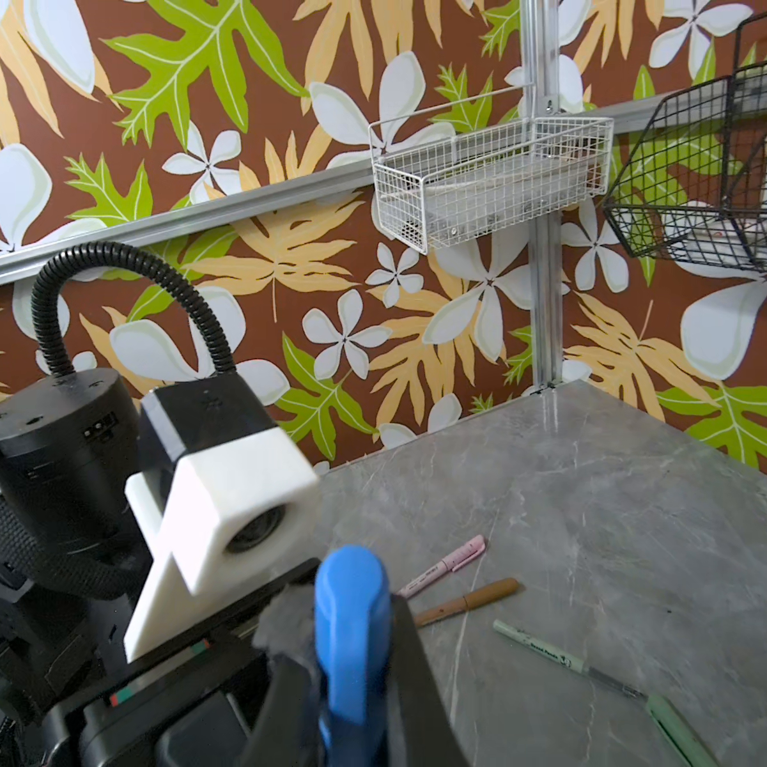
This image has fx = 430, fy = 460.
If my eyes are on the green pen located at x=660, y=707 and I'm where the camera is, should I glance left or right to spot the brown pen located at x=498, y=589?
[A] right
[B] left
[B] left
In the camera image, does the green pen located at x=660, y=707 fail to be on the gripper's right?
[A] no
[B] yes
[A] no
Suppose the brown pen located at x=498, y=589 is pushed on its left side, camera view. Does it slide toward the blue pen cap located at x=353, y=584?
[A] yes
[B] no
[B] no
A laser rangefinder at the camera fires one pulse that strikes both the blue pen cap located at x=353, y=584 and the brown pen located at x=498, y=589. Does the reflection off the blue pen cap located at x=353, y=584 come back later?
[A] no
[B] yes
[A] no
